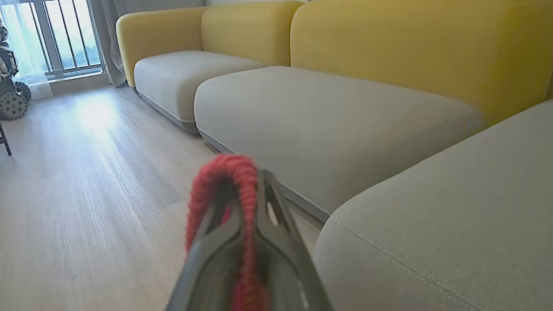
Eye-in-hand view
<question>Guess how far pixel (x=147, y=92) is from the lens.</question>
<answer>2.451 m.</answer>
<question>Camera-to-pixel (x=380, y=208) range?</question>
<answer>0.617 m.</answer>
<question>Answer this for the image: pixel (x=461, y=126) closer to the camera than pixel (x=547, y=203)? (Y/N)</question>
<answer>N.</answer>
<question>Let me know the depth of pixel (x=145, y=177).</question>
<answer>1.562 m.</answer>
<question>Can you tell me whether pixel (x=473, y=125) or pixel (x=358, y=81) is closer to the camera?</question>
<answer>Pixel (x=473, y=125).</answer>
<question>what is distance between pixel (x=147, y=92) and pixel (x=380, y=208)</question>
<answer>2.211 m.</answer>
